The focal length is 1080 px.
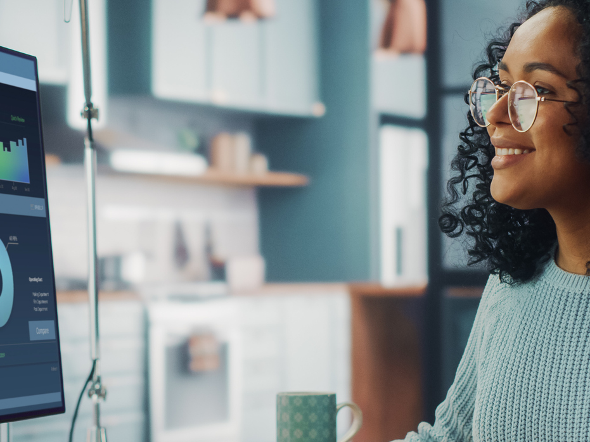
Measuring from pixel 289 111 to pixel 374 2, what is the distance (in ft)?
3.06

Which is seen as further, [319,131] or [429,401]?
[319,131]

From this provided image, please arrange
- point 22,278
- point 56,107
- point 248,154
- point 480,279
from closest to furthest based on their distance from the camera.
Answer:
point 22,278 → point 480,279 → point 56,107 → point 248,154

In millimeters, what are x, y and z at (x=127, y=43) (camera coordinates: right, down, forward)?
(-886, -940, 5707)

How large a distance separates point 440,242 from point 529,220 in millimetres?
2156

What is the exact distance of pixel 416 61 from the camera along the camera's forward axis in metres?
7.26

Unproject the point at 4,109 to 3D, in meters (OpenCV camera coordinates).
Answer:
(-0.32, -0.13, 1.19)

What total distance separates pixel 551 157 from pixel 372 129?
220 inches

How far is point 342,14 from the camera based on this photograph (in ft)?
22.6

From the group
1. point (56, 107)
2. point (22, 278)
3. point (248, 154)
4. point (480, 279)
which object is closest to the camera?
point (22, 278)

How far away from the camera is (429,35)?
143 inches

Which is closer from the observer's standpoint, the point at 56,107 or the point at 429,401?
the point at 429,401

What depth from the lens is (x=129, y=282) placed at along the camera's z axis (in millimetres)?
5364

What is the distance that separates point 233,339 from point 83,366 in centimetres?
107

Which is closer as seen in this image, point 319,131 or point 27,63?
point 27,63

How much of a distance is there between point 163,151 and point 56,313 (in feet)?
16.2

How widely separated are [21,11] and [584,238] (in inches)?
162

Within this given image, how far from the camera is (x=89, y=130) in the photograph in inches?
63.8

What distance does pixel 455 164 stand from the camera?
5.27ft

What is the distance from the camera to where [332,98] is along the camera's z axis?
6890mm

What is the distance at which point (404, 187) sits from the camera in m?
7.17

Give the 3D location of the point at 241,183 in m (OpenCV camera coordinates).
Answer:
(-0.33, -0.23, 6.67)

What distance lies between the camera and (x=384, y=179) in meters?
6.98
